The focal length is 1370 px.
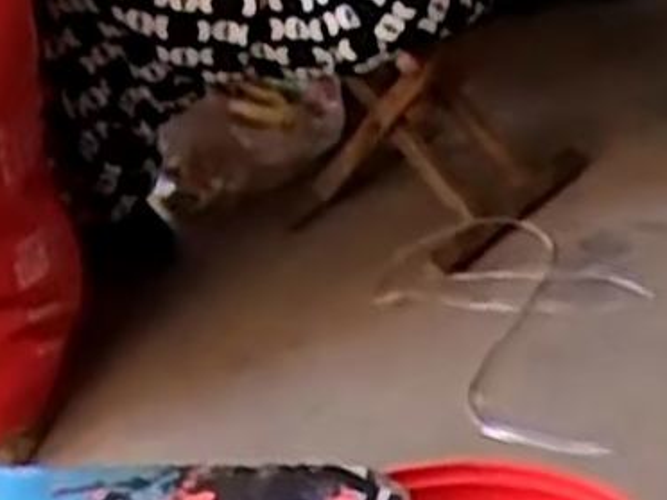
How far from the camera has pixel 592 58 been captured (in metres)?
1.642

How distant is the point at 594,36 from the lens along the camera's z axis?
1.629m

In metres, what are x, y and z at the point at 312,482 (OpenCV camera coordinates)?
(-0.008, 0.100, 0.590)

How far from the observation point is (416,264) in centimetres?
151.0

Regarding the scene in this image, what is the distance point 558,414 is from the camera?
4.178ft

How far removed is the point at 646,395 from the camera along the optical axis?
1.293 meters

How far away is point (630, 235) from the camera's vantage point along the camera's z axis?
5.043 feet

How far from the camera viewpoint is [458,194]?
5.054 ft

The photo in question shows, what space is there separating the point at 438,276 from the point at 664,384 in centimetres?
29.8

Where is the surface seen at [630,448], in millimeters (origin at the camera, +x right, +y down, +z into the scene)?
(275, 184, 1238)

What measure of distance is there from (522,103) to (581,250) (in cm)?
23.7

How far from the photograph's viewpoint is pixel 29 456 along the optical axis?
1398mm

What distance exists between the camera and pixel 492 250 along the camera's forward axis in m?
1.520

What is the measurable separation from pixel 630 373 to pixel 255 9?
1.691 ft

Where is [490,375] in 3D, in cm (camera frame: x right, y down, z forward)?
(15.0, 12.0, 129.2)

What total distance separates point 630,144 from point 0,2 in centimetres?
79.1
